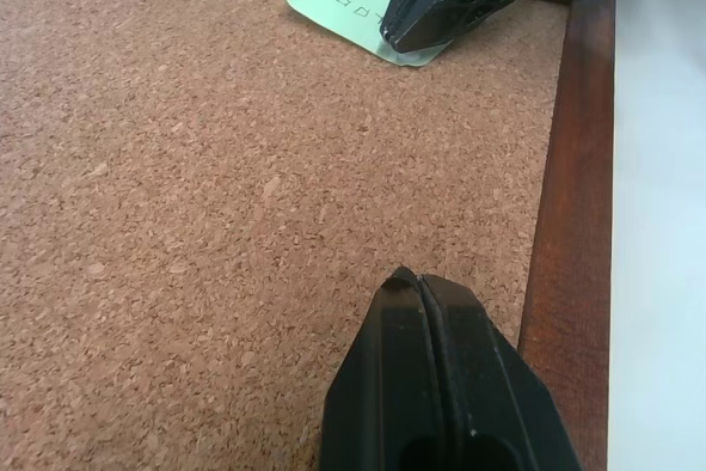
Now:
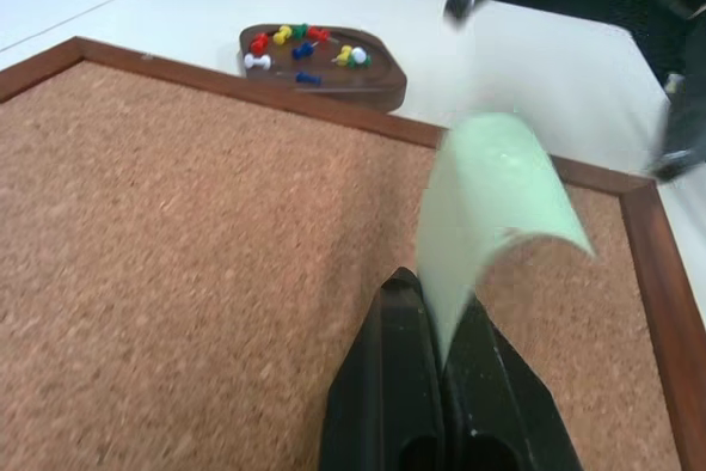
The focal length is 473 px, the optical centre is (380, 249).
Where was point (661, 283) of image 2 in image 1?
[583, 66]
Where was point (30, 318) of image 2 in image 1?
out of view
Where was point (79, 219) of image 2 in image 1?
[43, 36]
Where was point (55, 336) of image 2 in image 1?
[12, 107]
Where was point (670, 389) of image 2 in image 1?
[555, 140]
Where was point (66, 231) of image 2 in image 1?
[31, 43]
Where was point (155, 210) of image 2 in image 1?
[108, 28]
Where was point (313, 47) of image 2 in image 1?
out of view
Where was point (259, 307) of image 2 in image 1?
[181, 88]
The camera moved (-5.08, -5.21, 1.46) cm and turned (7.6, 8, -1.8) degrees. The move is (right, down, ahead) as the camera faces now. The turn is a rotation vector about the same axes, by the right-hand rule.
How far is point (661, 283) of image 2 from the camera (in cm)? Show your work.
Match in image 1: (583, 66)
Lens distortion: small
Without the rotation = (583, 66) rotated by (-7.6, -8, 1.8) degrees = (507, 147)
Shift in x = 507 - 661 = -154 px
Pixels from centre = 507 - 380 = 127 px
Depth = (focal length * move right - pixels from centre * move ahead) / shift = (473 * (-5.08) - 127 * 1.46) / (-154) = (-2402.84 - 185.42) / (-154) = -2588.26 / (-154) = 16.8 cm
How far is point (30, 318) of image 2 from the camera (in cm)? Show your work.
Match in image 1: out of view, so can't triangulate
Depth by eye ≈ 12.1 cm
